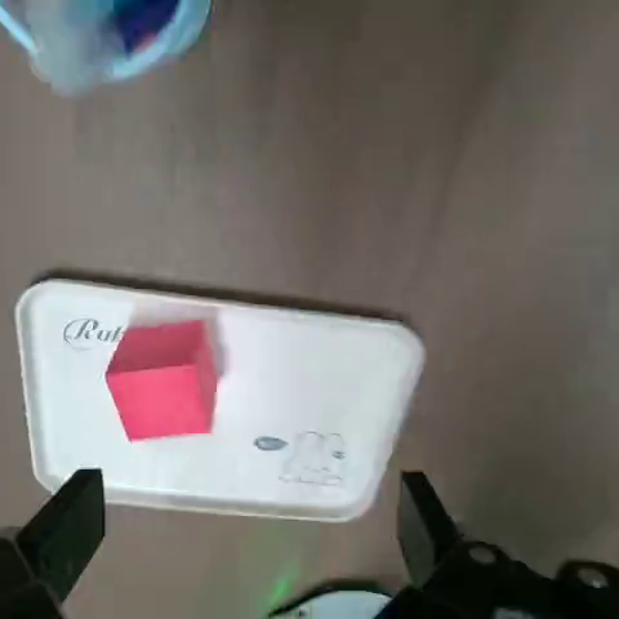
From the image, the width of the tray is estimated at 327 mm.
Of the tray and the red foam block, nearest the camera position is the red foam block.
